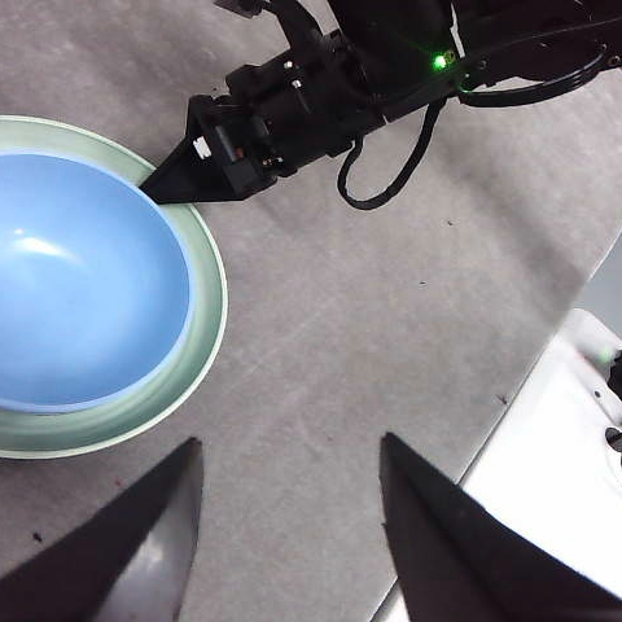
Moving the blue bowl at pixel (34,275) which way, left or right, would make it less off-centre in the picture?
Right

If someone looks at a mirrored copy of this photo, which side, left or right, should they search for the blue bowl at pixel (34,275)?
Right

